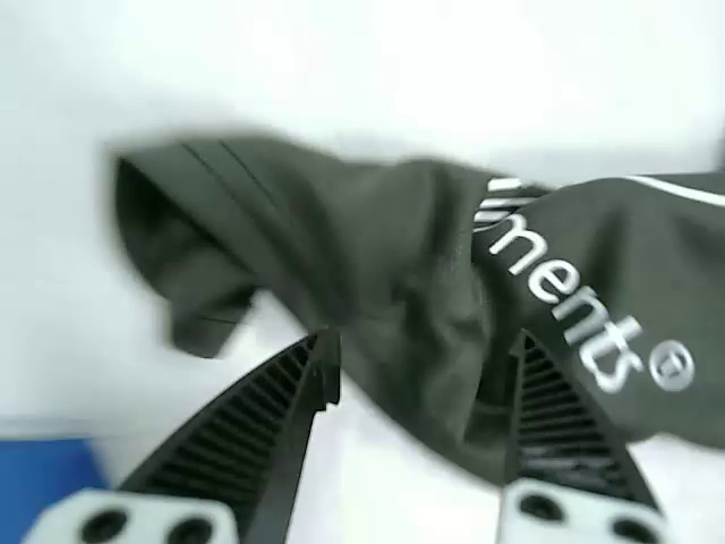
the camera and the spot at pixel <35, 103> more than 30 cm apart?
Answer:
Nope.
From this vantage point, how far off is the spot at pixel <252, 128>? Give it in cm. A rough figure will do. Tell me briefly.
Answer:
It's 16 cm away.
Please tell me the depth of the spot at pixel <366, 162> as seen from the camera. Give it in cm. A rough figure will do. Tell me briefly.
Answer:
Depth: 16 cm.
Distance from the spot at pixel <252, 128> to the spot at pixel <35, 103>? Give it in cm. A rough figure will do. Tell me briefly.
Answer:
Somewhere around 7 cm.
